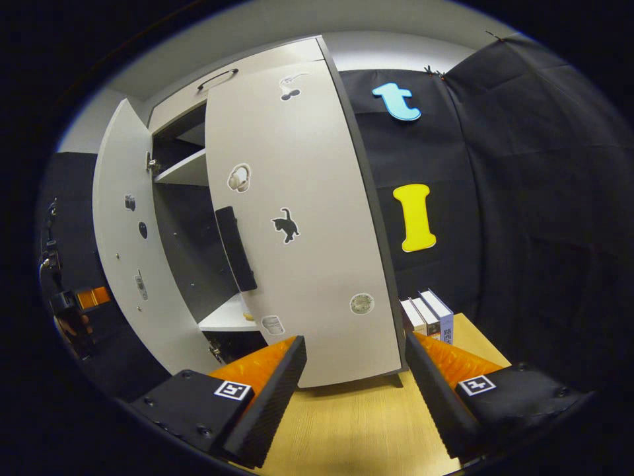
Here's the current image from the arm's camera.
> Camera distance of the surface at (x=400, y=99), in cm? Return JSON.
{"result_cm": 71.2}
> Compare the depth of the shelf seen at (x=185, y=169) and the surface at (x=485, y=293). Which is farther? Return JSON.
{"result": "surface at (x=485, y=293)"}
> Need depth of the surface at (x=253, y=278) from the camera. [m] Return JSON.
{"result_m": 0.335}
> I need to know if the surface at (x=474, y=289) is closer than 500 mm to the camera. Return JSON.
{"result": false}
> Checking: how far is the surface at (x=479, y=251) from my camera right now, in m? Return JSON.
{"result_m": 0.812}
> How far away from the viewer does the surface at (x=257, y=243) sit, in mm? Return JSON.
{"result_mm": 356}
